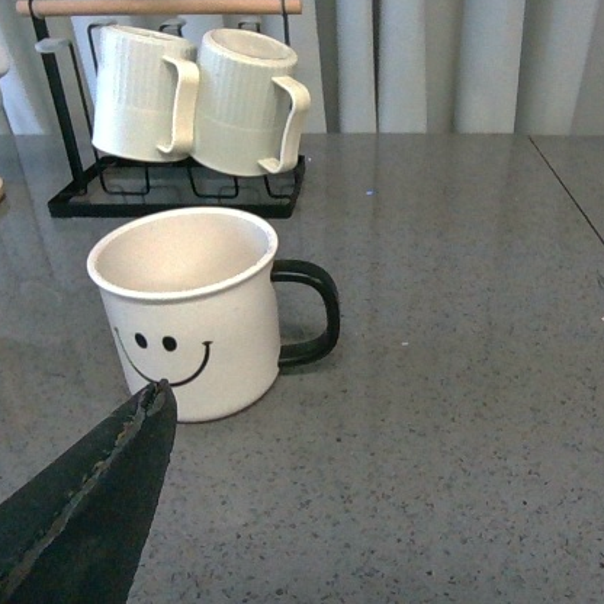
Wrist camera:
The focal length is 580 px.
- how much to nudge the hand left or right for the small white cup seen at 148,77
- Left 16.5 cm.
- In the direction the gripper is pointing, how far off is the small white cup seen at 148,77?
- 39.3 cm.
